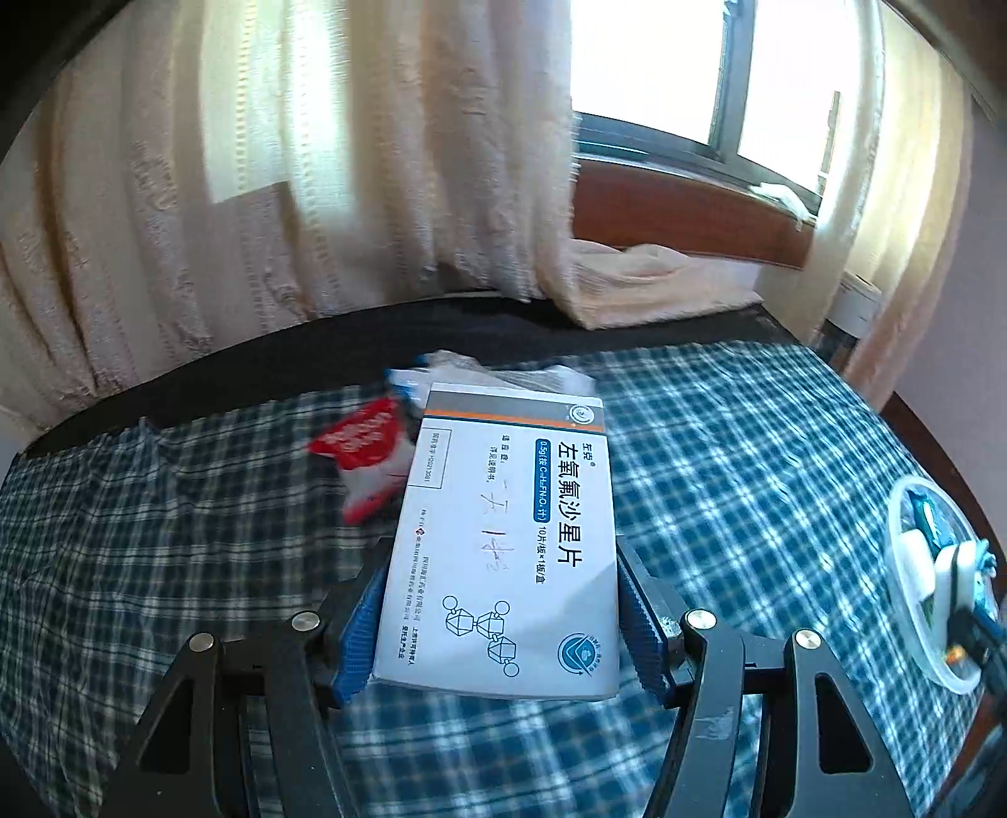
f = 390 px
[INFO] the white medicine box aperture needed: 0.062 m
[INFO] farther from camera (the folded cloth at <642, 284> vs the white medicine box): The folded cloth
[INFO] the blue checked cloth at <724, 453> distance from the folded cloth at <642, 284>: 0.217 m
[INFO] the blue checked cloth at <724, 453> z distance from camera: 0.271 m
